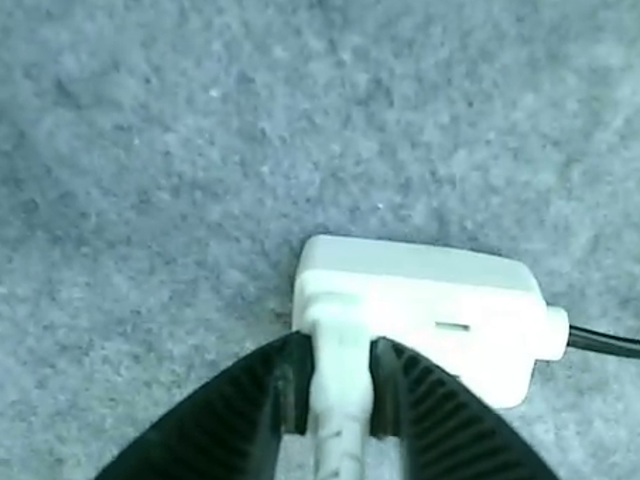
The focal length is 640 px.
Is the spot at (489, 67) nearer than 10 in to the camera or not? Write 1 for yes and 0 for no.

1

Which of these is closer to the viewer: the spot at (356, 431) or the spot at (274, 9)? Use a full sentence.

Of the spot at (356, 431) and the spot at (274, 9), nearest the camera position is the spot at (356, 431).

So which is further, the spot at (581, 38) or the spot at (475, 408)? Use a full sentence.

Between the spot at (581, 38) and the spot at (475, 408), the one lying at greater depth is the spot at (581, 38).

which one closer to camera, the spot at (327, 412) or the spot at (452, 475)? Use a full sentence.

Of the spot at (327, 412) and the spot at (452, 475), the camera is closer to the spot at (452, 475).

need distance the spot at (489, 67) to the spot at (356, 431)
In inches, please. Use a full sentence.

The distance separating the spot at (489, 67) and the spot at (356, 431) is roughly 4 in.

Report the point-to-point distance between the spot at (274, 9) and the spot at (327, 412). In inches, please. Use a full sentence.

The direct distance between the spot at (274, 9) and the spot at (327, 412) works out to 4 in.

